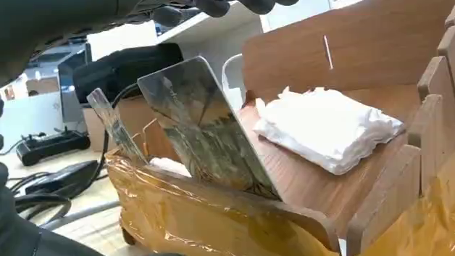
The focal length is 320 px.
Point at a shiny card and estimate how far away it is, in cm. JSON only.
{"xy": [206, 124], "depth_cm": 10.1}
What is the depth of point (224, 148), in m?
0.100
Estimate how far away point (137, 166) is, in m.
0.186
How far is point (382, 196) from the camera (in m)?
0.071
